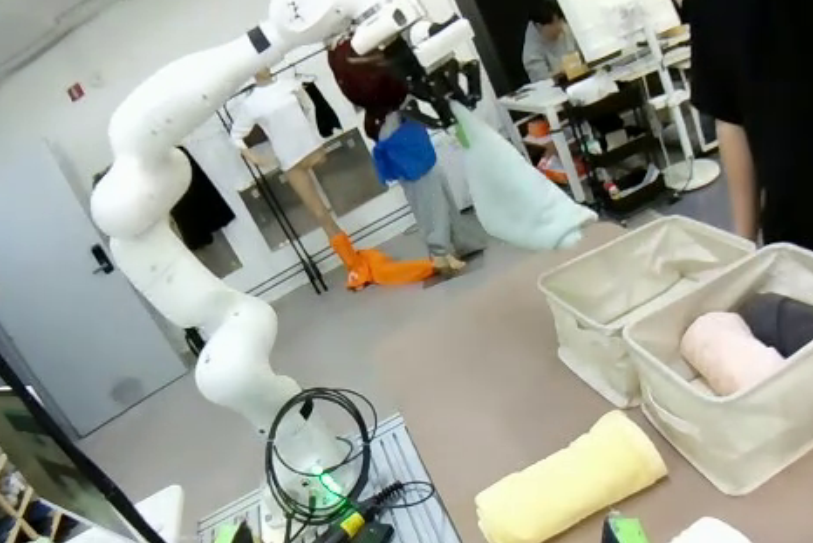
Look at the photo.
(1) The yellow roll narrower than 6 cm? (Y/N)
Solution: N
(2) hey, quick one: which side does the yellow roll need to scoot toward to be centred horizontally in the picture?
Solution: left
